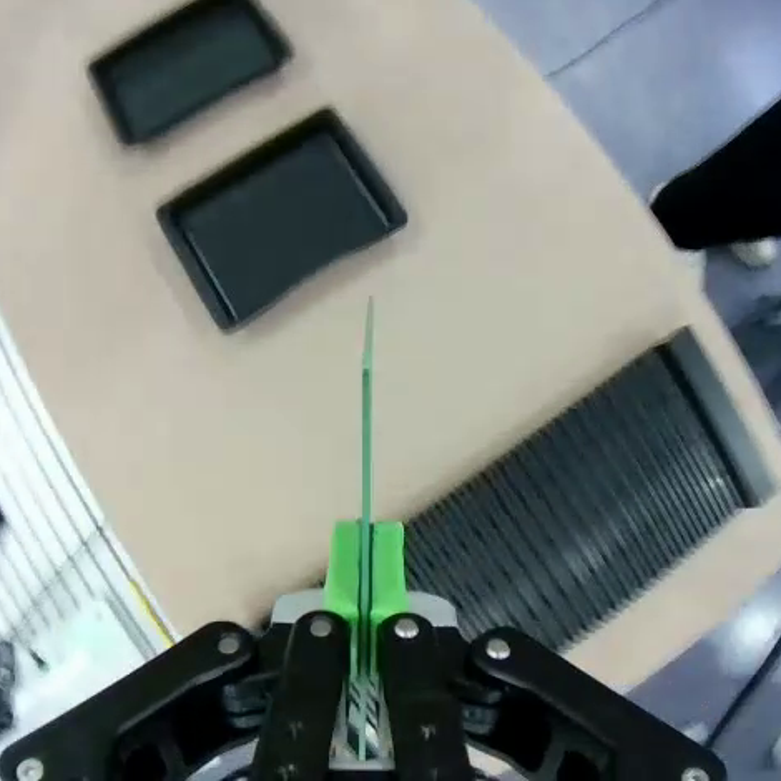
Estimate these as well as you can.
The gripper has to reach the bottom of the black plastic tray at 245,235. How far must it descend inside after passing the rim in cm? 3
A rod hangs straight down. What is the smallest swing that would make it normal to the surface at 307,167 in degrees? 2
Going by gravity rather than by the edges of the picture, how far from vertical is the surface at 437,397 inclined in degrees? 90
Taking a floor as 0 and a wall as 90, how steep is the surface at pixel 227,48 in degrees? 0
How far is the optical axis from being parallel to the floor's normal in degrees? 3
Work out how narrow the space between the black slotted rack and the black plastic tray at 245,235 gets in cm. 21
